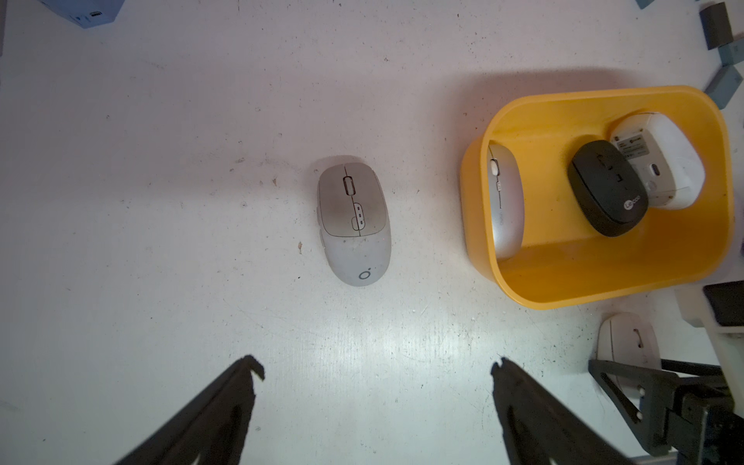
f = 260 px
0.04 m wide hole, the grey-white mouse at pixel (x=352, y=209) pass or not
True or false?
false

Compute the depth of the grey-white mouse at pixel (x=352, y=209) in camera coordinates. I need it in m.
approx. 0.224 m

